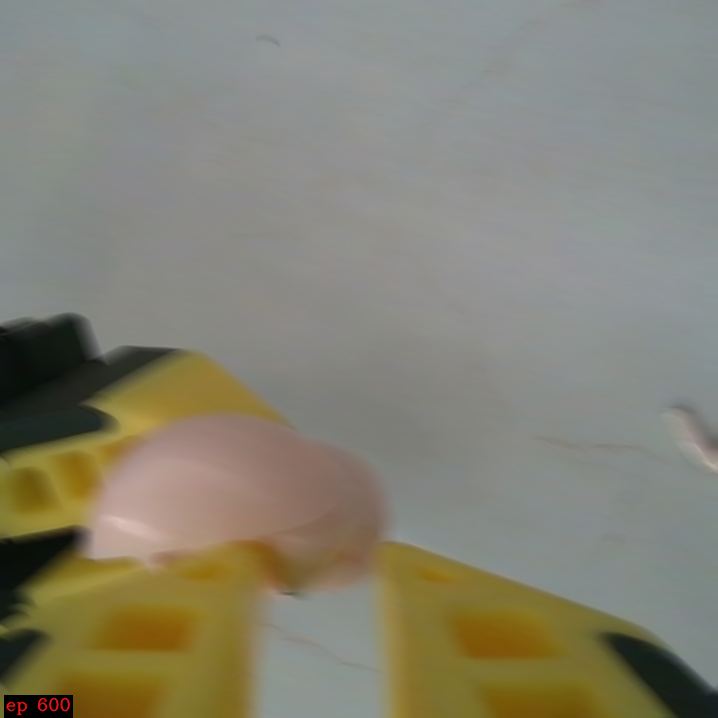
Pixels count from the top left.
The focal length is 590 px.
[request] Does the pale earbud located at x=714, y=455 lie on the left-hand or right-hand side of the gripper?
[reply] Right, judging by the image.
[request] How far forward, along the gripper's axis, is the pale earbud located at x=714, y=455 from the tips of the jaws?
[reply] 98 millimetres.
